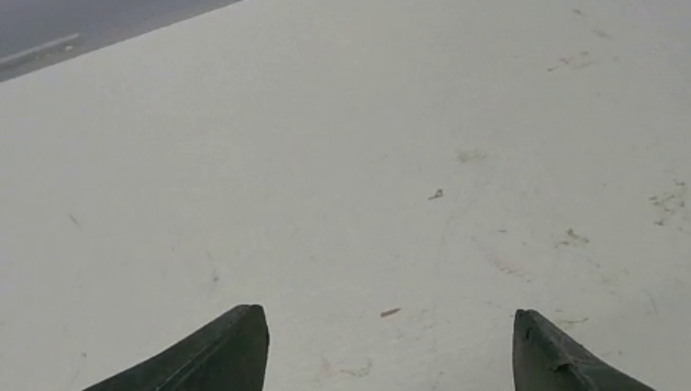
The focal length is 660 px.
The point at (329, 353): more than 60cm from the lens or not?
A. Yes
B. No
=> B.
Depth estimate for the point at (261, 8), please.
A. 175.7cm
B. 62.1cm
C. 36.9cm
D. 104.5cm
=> B.
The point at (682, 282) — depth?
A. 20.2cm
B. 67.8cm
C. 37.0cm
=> C.
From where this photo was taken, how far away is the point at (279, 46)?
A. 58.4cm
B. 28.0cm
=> A.
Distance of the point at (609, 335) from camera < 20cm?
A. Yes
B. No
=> B.
